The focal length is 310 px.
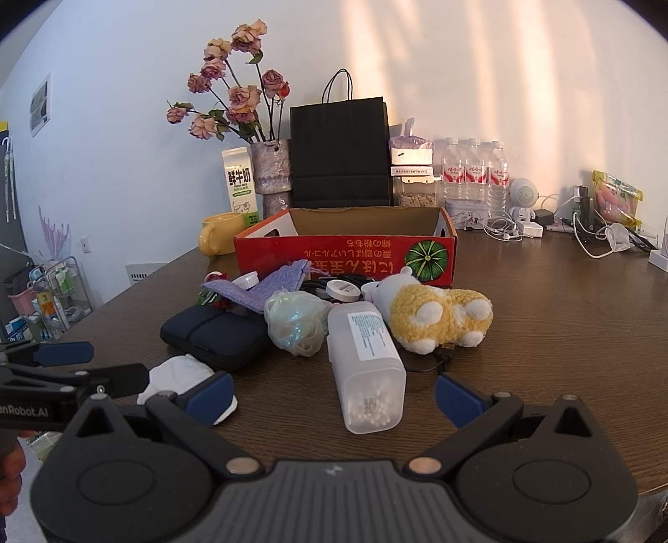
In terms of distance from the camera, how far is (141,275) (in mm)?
1263

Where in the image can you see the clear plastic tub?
[367,368]

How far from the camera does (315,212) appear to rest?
64.2cm

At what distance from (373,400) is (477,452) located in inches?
5.23

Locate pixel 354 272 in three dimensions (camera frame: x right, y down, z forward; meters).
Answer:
(0.027, -0.041, 0.438)

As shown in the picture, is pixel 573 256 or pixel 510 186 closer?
pixel 573 256

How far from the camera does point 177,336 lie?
30.5 centimetres

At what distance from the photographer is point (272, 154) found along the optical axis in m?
0.753

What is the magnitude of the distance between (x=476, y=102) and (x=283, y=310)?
79.1 centimetres

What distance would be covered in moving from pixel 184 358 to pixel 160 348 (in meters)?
0.067

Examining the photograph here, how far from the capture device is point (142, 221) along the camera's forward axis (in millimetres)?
1127

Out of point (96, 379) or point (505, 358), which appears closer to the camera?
point (96, 379)

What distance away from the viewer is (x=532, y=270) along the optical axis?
0.453m

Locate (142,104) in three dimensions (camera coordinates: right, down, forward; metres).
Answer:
(-0.775, -0.792, 0.879)

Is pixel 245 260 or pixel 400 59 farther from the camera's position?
pixel 400 59

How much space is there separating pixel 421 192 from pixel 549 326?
0.499 meters

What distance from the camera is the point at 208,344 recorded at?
0.283m

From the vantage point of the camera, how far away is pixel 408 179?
0.681m
